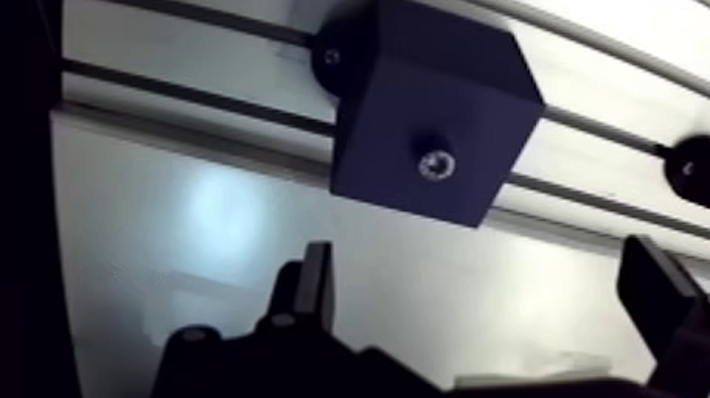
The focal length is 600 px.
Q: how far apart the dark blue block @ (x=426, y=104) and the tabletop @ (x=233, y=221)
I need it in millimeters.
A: 170 mm
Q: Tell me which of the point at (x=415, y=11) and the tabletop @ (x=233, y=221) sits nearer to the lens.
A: the point at (x=415, y=11)
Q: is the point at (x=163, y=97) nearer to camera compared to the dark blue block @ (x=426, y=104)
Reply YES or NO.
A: NO
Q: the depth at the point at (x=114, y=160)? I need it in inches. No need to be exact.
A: 13 in
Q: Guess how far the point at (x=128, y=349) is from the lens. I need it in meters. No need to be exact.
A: 0.46 m
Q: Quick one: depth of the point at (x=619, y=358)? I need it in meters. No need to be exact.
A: 0.46 m
